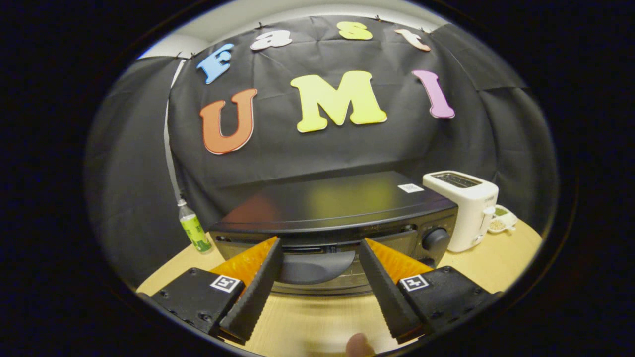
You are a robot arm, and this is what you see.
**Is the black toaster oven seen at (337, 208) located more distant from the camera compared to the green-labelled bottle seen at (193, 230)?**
no

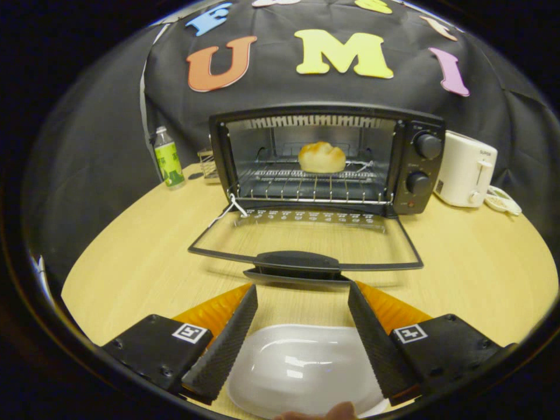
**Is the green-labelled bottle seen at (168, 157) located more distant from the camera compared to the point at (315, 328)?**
yes

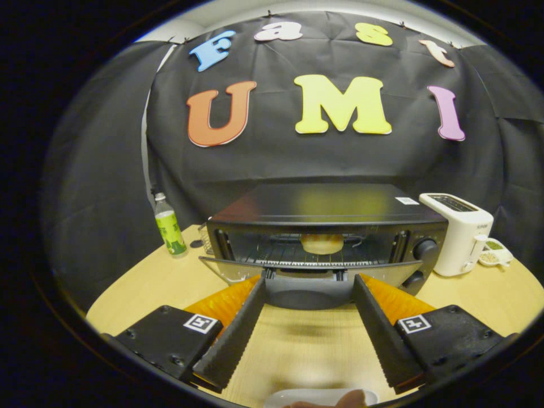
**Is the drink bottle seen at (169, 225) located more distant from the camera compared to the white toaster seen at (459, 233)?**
yes

